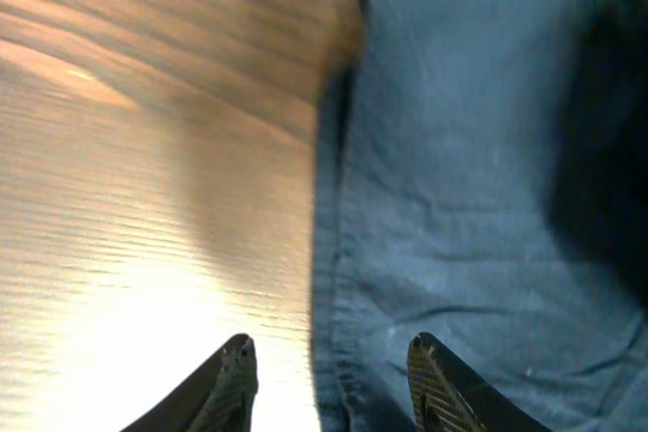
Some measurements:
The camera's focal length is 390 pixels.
Horizontal alignment with the navy fabric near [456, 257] requires moving which way, left or right? Format: JSON
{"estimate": "right"}
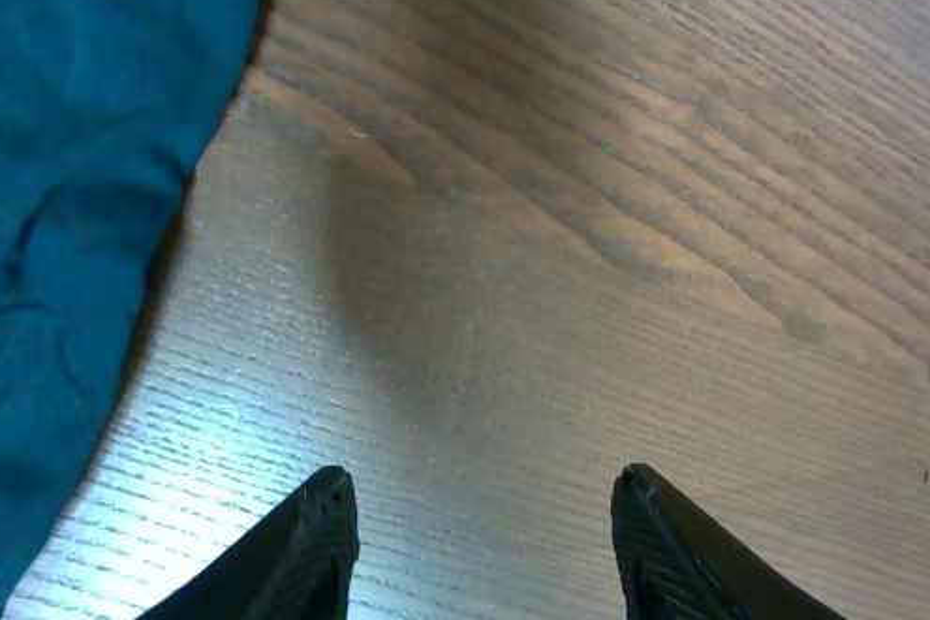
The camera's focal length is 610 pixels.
Horizontal alignment with the navy fabric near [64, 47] requires moving which way, left or right? Format: JSON
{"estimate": "left"}
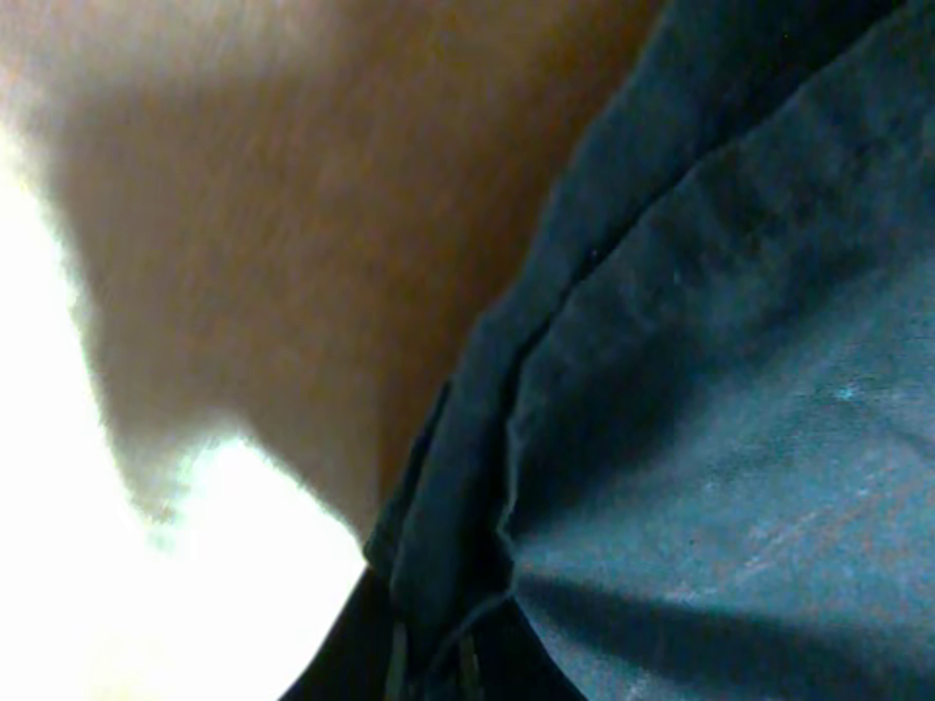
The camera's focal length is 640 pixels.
Horizontal alignment with the navy fabric near [725, 466] requires moving which way, left or right? Format: JSON
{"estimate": "right"}
